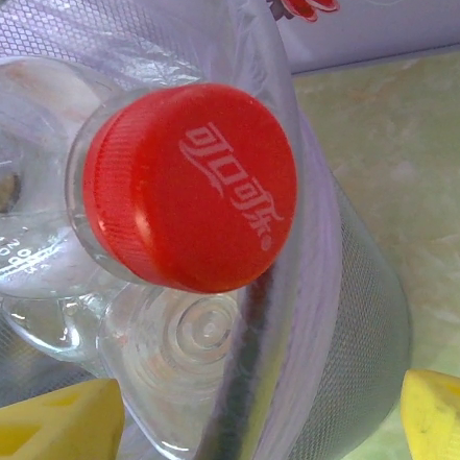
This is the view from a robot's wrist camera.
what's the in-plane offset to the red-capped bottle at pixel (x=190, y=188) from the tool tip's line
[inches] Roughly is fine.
left: 0 inches, up: 2 inches
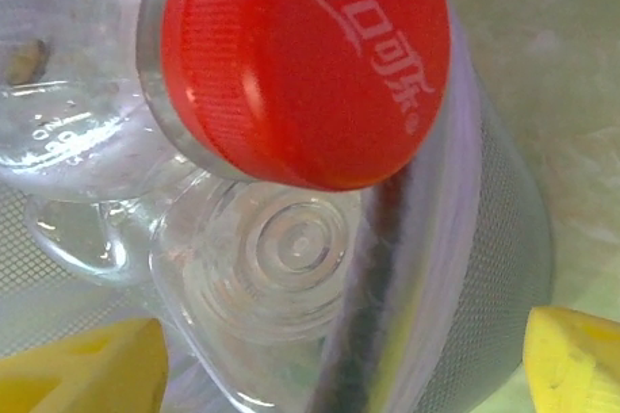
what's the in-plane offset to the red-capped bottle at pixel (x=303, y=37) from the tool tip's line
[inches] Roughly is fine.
left: 0 inches, up: 2 inches
